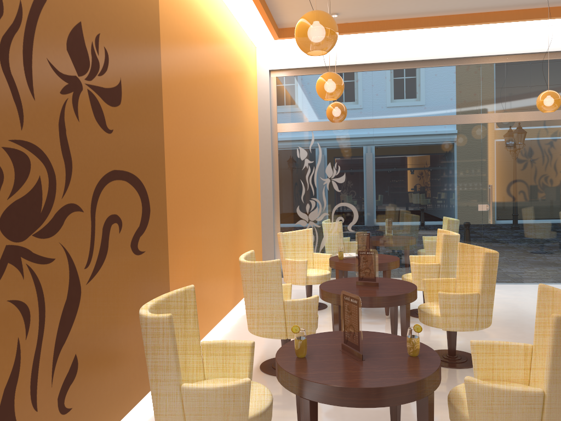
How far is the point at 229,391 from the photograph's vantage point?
2267 mm

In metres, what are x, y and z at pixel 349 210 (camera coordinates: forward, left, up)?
(7.85, -1.12, 0.00)

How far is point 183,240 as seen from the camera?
4389mm

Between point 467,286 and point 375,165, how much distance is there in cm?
349

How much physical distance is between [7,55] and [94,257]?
121 cm

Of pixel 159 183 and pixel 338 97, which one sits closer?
pixel 159 183

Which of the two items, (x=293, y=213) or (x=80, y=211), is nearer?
(x=80, y=211)

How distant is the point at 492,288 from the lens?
4096 millimetres

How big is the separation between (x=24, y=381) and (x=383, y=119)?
6511 mm

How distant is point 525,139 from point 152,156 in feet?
19.7

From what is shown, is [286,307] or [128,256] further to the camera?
[286,307]

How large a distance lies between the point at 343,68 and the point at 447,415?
575 cm

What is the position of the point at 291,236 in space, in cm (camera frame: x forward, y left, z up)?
(670, -15, -36)

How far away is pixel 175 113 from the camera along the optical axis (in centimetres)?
425

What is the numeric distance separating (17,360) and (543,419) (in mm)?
2364

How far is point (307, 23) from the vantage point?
3195 millimetres

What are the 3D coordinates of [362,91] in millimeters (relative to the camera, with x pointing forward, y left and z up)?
(7728, -1311, 1887)

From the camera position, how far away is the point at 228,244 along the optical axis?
5905mm

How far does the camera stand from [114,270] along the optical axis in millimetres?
3122

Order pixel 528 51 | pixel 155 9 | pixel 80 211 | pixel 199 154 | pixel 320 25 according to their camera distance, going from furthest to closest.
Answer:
pixel 528 51 > pixel 199 154 > pixel 155 9 > pixel 320 25 > pixel 80 211

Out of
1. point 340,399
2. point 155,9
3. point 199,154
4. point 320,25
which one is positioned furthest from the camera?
point 199,154

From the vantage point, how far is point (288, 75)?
788 centimetres

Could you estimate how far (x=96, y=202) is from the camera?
9.60 ft
